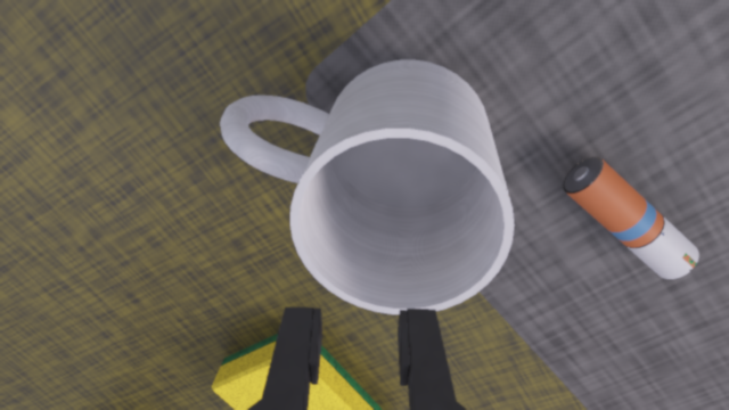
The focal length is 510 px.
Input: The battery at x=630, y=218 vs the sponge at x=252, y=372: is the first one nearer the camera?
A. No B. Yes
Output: B. Yes
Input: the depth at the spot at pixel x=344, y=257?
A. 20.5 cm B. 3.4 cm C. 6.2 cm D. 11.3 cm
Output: A. 20.5 cm
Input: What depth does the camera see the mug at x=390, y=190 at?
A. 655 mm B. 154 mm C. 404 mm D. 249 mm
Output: D. 249 mm
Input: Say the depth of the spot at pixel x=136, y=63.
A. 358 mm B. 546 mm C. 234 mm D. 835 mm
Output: C. 234 mm
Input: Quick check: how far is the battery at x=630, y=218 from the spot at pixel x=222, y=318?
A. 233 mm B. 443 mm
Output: A. 233 mm
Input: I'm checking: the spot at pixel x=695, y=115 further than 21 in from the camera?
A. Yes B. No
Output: B. No
